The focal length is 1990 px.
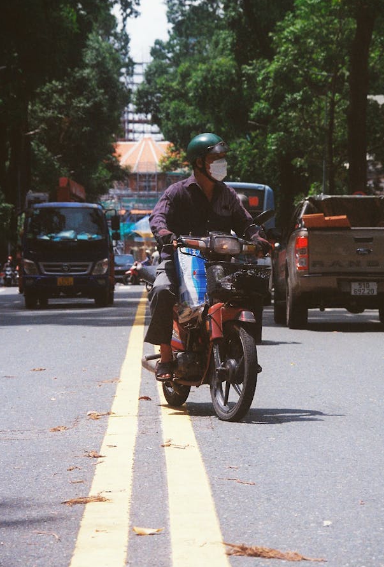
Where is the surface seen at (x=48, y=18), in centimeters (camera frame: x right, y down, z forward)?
(-361, -666, 4998)

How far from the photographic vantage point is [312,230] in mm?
25867

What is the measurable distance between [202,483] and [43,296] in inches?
1224

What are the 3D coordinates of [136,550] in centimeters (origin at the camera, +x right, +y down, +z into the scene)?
(-18, 89, 662)

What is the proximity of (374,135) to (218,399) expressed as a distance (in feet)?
211

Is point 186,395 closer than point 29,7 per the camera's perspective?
Yes

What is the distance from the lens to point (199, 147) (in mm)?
11705

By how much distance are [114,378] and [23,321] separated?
14.4 metres

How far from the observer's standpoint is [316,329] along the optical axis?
26442mm

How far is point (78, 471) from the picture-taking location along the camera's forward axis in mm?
9209

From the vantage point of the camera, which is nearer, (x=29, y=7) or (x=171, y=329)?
(x=171, y=329)

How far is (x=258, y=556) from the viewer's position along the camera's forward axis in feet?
21.3

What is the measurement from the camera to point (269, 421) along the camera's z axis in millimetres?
11861

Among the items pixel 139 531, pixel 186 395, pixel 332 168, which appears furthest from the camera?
pixel 332 168

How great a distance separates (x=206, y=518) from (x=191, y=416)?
485cm

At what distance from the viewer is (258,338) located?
38.6 ft

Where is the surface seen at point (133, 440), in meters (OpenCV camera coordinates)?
(-0.31, 0.84, 10.69)

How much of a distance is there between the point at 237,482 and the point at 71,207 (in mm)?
32228

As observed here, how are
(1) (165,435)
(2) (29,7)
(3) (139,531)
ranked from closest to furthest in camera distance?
(3) (139,531), (1) (165,435), (2) (29,7)

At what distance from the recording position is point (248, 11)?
72678 millimetres

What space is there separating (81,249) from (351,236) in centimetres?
1426

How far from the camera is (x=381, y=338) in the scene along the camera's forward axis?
77.3ft

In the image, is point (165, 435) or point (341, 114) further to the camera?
point (341, 114)
